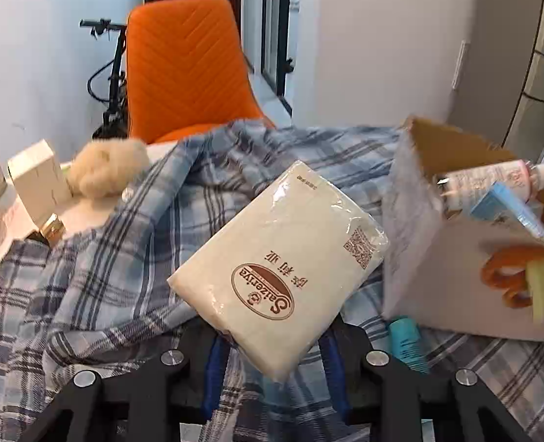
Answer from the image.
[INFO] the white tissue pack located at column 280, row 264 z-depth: 4in
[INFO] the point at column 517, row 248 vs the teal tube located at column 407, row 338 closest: the point at column 517, row 248
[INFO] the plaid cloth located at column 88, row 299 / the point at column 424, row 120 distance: 11in
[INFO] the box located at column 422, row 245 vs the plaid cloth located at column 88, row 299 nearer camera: the box
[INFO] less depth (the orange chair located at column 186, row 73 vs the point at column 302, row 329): the point at column 302, row 329
